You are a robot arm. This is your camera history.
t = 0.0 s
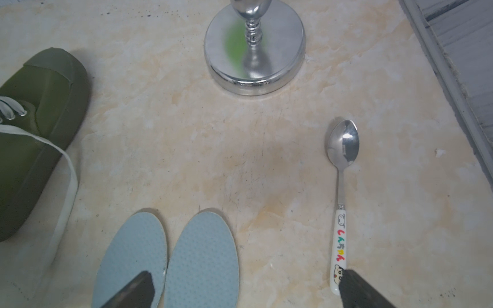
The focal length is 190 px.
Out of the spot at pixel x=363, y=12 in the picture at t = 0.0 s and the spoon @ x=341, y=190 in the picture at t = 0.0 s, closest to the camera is the spoon @ x=341, y=190 in the picture at t = 0.0 s.
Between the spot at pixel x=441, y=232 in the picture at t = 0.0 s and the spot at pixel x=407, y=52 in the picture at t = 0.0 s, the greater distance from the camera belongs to the spot at pixel x=407, y=52 in the picture at t = 0.0 s.
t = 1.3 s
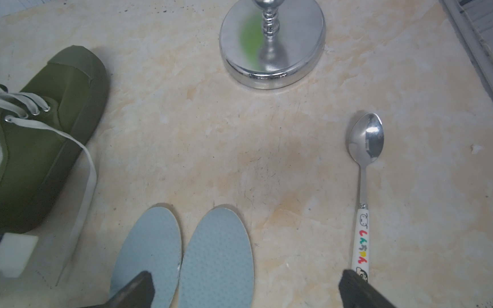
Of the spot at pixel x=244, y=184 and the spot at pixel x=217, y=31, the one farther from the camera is the spot at pixel x=217, y=31.
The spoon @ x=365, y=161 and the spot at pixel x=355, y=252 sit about 0.092 metres from each other.
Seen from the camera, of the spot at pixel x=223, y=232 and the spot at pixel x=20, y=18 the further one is the spot at pixel x=20, y=18.
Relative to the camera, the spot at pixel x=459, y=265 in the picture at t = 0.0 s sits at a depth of 0.192 metres.
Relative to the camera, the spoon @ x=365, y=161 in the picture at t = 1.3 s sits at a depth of 0.215 metres.
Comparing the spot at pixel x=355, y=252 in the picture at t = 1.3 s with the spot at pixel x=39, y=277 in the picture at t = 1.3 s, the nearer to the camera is the spot at pixel x=355, y=252 in the picture at t = 1.3 s.
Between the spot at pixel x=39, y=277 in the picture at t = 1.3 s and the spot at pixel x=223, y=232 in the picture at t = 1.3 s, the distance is 0.247 metres.
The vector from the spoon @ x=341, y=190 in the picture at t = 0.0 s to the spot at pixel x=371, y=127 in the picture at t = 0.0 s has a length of 0.089 metres.
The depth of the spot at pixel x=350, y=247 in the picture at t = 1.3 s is 0.195 metres.
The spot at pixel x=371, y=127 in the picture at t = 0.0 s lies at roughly 0.244 metres from the camera.
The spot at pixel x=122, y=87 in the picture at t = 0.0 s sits 0.300 metres from the camera.
